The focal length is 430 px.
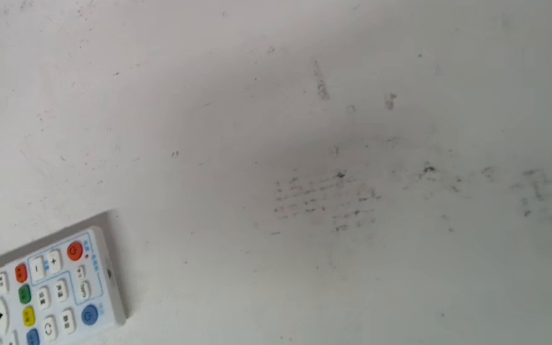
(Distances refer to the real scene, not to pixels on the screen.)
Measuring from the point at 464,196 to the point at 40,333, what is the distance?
211mm

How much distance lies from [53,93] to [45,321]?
0.128 meters

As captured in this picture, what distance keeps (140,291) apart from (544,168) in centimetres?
18.8

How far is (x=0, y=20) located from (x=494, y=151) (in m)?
0.300

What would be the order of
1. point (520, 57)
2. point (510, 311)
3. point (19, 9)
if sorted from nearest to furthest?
point (510, 311)
point (520, 57)
point (19, 9)

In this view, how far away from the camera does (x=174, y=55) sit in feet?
0.792

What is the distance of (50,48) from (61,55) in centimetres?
1.1

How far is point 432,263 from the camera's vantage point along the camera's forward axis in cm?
21.2

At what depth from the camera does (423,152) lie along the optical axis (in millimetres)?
221

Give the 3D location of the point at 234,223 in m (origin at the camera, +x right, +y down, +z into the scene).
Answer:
(-0.023, 0.024, 0.220)

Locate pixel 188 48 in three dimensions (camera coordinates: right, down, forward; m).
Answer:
(-0.052, -0.068, 0.241)

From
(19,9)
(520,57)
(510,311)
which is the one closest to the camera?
(510,311)

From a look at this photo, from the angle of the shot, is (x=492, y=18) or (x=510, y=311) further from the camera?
(x=492, y=18)

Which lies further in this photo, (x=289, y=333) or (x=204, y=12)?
(x=204, y=12)

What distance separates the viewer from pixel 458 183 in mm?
218

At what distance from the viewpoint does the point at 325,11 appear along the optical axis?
9.44 inches

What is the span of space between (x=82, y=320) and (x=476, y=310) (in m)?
0.177

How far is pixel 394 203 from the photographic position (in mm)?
218

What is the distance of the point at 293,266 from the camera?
0.215 m

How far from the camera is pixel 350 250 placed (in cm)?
21.5

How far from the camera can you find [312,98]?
0.230 meters

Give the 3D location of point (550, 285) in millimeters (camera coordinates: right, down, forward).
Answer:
(102, 40, 208)

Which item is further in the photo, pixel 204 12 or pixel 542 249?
pixel 204 12
